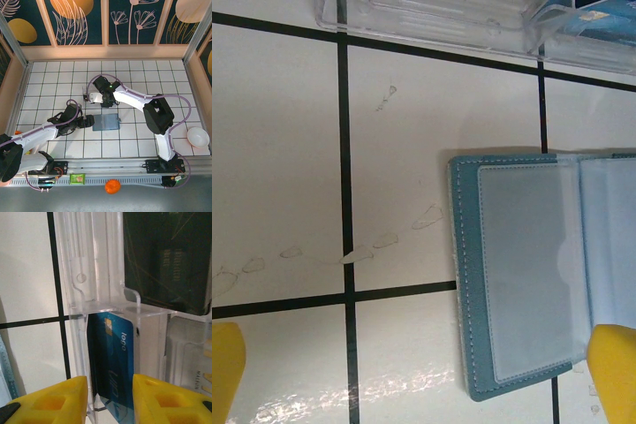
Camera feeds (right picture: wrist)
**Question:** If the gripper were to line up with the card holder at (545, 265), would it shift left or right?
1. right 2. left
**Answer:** 1.

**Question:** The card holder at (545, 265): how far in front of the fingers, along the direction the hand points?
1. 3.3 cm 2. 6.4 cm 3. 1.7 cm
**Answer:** 2.

